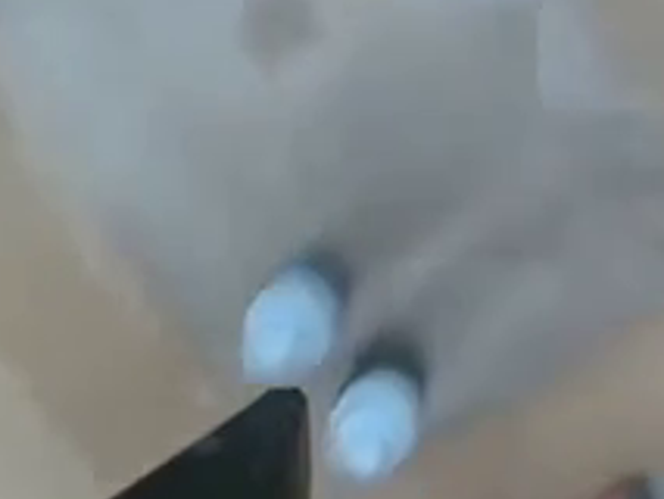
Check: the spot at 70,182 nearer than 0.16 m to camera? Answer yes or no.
No
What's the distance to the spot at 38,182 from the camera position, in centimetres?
Around 25.0 cm.
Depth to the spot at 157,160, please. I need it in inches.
That's 9.6 in.
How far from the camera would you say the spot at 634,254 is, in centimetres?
That's 23.0 cm.
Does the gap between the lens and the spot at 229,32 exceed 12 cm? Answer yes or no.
Yes
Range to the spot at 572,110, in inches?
Maybe 8.9 in.
